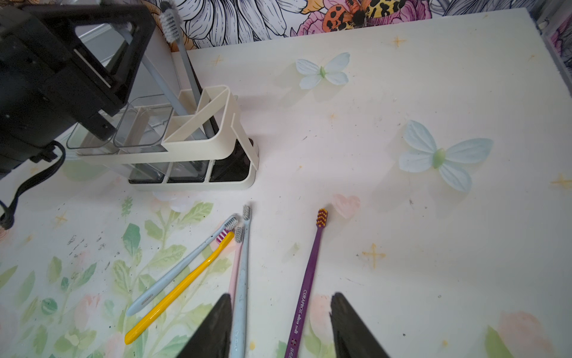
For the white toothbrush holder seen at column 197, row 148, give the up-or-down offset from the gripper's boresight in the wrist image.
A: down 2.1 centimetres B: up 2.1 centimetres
B

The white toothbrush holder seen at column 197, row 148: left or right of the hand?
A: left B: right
A

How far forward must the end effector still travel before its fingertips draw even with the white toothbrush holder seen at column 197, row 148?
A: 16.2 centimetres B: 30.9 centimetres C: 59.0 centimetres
A

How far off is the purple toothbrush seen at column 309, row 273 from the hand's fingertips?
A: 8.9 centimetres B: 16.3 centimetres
B

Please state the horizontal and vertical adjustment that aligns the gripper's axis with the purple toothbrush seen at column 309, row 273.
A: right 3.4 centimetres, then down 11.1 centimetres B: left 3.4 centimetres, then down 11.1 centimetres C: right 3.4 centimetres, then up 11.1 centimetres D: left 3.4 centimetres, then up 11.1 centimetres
A

